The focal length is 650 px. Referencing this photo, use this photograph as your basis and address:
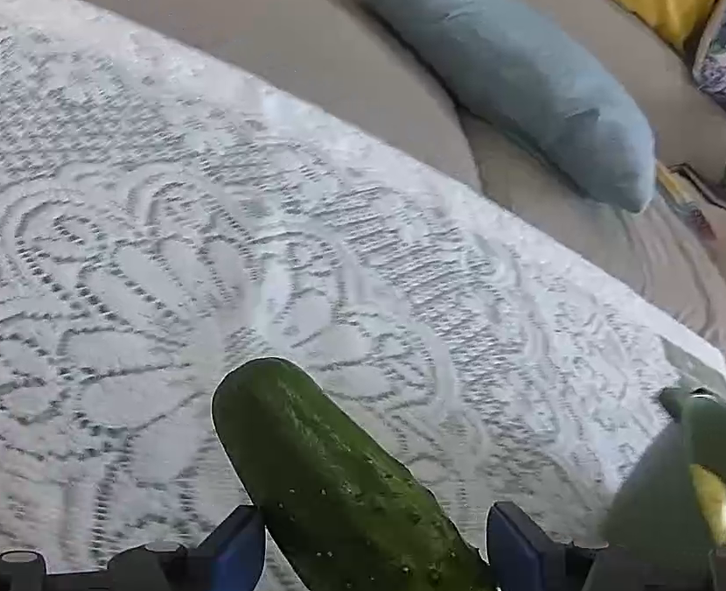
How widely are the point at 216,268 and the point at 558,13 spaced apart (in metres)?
1.167

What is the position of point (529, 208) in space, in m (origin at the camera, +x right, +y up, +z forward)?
(0.178, 0.095, 0.682)

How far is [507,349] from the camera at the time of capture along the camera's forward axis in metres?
0.403

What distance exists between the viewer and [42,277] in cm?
22.8

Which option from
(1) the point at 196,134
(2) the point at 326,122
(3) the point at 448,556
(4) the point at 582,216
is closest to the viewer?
(3) the point at 448,556

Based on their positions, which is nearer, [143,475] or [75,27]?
[143,475]

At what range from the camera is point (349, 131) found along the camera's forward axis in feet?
1.616

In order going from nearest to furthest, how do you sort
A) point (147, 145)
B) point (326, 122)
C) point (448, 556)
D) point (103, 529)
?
point (448, 556)
point (103, 529)
point (147, 145)
point (326, 122)

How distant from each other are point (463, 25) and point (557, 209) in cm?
24.0

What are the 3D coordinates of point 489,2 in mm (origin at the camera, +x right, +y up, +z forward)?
(152, 366, 742)

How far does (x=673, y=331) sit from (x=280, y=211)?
50.9cm

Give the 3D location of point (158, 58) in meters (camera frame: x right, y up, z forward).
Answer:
(-0.137, 0.162, 0.405)

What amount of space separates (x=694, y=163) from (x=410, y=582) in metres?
1.630

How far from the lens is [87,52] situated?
359 millimetres

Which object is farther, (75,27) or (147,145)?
(75,27)

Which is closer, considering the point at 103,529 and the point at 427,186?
the point at 103,529

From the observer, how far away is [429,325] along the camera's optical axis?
1.208 ft

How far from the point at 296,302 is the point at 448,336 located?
103 mm

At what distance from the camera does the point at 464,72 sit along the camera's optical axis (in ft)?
2.389

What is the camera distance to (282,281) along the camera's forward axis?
31.5 centimetres

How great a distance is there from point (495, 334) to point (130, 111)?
25.9cm

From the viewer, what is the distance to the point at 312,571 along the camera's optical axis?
137 mm

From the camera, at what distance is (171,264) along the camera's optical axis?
277 mm
